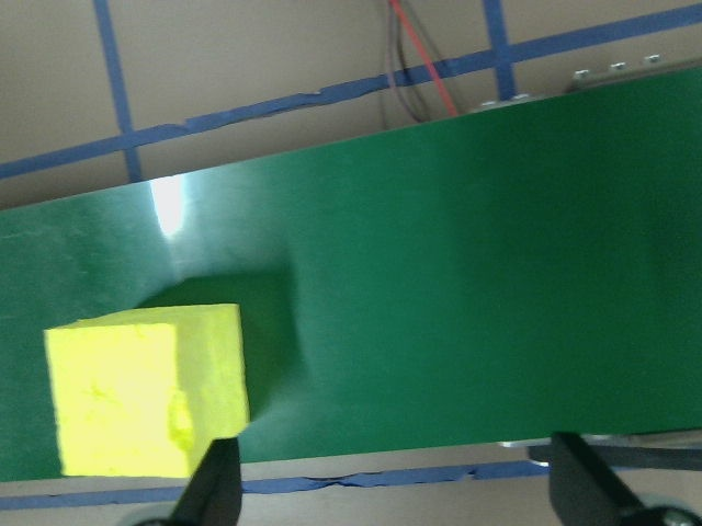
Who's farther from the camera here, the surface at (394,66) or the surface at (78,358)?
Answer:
The surface at (394,66)
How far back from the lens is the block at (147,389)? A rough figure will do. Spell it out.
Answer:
Twenty-one centimetres
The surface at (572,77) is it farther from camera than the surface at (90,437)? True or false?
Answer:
True
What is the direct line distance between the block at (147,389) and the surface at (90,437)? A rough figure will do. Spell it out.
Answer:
Four centimetres
